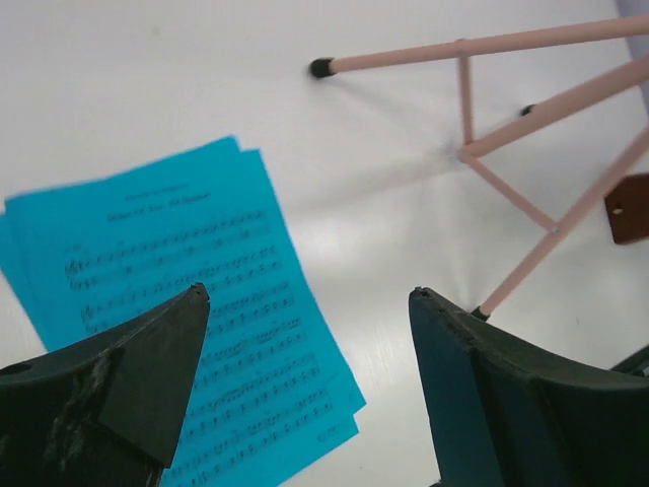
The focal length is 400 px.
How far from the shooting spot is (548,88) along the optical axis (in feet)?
2.06

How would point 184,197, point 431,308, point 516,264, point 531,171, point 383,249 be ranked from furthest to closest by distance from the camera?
point 531,171 > point 516,264 > point 383,249 > point 184,197 > point 431,308

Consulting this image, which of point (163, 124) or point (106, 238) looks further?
point (163, 124)

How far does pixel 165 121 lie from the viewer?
35.4 cm

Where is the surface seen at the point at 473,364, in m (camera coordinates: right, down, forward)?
(0.033, 0.026, 0.089)

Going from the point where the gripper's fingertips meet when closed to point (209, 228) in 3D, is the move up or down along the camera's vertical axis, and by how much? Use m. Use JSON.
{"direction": "up", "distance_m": 0.036}

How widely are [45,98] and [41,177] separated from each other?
6.5 cm

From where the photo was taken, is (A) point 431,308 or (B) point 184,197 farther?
(B) point 184,197

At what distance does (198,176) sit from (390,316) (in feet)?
0.79

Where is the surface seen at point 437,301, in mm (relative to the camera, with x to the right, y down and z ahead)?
(35, 17, 125)

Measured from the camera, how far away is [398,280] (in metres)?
0.44

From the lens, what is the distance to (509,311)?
510 mm

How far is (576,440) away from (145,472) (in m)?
0.10

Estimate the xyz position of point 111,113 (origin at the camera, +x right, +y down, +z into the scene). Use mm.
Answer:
(-184, -115, 335)

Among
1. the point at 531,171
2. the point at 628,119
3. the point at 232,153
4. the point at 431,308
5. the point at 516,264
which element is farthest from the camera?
the point at 628,119

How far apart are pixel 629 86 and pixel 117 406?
40.5cm

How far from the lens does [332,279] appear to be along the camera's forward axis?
0.40 metres

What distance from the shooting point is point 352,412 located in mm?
390

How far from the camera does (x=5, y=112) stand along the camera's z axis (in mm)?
301

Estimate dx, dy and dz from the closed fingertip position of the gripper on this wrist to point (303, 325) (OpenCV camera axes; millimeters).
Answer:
(-16, 55, 233)

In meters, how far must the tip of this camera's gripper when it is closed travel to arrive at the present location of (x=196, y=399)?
0.23

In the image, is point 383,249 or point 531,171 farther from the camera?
point 531,171

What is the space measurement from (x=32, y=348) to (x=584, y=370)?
1.119 ft

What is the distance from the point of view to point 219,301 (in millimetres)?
350

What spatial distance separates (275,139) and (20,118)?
0.21 m

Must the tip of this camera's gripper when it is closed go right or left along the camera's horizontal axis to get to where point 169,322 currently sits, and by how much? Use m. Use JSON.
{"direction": "left", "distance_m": 0.039}

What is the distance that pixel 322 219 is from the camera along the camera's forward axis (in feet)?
1.34
